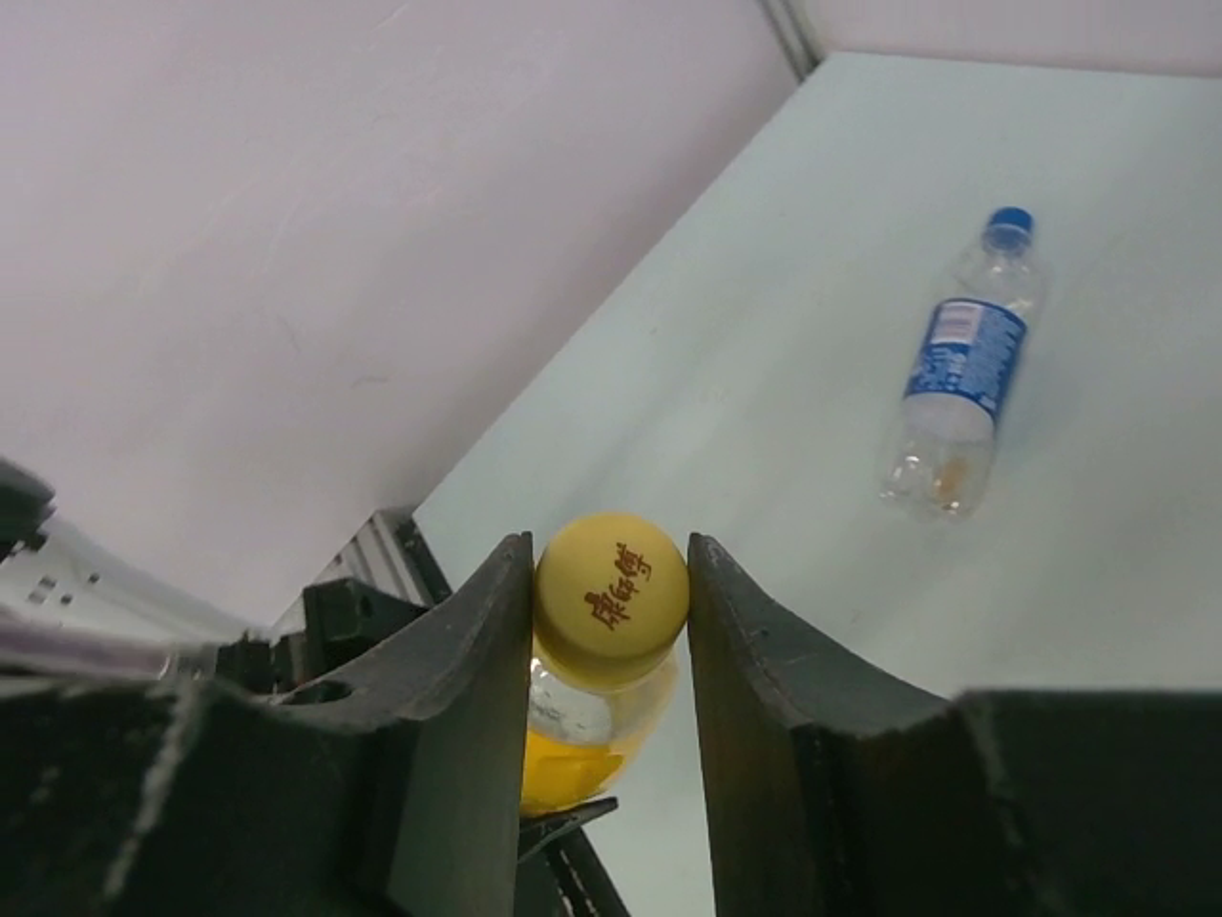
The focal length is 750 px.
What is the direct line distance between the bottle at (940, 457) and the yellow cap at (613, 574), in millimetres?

around 402 millimetres

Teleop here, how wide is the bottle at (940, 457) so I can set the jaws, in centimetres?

around 6 centimetres

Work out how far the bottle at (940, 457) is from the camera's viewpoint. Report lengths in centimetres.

around 48 centimetres

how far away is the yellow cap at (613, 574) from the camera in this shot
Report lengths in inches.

around 5 inches

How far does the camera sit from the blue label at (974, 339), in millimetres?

around 475 millimetres

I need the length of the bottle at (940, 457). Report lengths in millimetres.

around 232 millimetres

